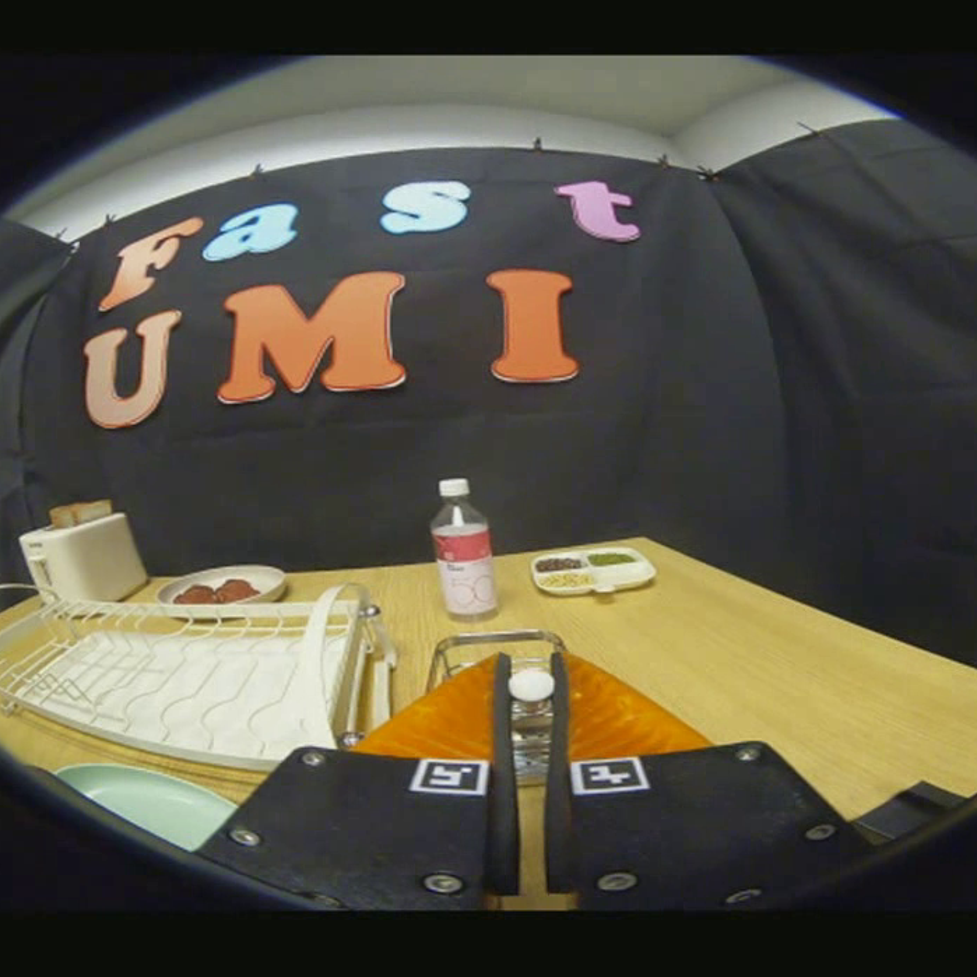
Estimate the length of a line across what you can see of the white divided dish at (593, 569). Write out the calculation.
Real size ≈ 16.0 cm
Opposite edges: (533, 574), (654, 567)
Size in the image = √((654 - 533)² + (574 - 567)²) = 121 px
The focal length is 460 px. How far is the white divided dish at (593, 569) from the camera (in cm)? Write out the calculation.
Depth = focal length · real size / size in the image = 460 · 16.0 / 121 = 60.8 cm
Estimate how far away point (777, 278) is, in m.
0.703
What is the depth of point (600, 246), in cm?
71.9
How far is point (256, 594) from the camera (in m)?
0.543
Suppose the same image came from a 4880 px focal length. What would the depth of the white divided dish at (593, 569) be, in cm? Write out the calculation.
Depth = focal length · real size / size in the image = 4880 · 16.0 / 121 = 645.3 cm
